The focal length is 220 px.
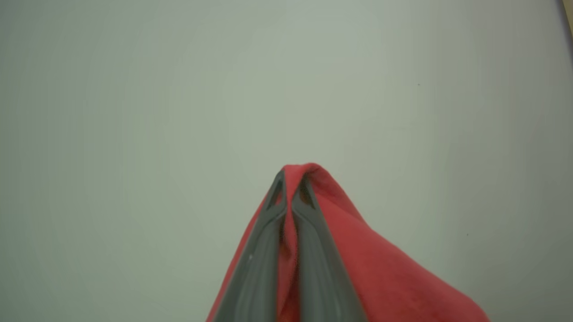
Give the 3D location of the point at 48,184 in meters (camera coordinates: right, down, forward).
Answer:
(-0.442, 0.025, 0.375)

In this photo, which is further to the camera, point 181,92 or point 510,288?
point 510,288

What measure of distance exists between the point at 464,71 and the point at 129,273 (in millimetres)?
933

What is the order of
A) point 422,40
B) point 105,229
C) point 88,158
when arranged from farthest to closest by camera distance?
point 422,40 → point 88,158 → point 105,229

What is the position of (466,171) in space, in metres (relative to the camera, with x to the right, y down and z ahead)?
(0.505, 0.001, 0.585)

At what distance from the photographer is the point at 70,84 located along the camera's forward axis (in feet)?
1.373

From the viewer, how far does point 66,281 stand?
32.4 cm

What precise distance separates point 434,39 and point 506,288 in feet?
2.475

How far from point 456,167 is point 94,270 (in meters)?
0.844

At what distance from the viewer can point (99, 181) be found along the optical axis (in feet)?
1.333

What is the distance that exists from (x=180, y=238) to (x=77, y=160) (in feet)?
0.889

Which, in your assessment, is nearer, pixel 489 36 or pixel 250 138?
pixel 250 138

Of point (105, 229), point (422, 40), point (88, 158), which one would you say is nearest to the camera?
point (105, 229)

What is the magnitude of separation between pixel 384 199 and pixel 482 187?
333 millimetres

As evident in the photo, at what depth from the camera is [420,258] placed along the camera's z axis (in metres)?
0.519

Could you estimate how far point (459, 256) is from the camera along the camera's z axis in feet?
1.825

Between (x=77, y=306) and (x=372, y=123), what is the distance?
0.695 metres

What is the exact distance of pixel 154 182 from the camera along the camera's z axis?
42.0 centimetres

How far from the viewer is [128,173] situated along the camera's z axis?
1.381ft

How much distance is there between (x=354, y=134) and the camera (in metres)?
0.546

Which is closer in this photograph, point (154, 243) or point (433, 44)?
point (154, 243)

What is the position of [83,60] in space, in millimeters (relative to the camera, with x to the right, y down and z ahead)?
(-425, -234, 424)

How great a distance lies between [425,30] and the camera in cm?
57.4
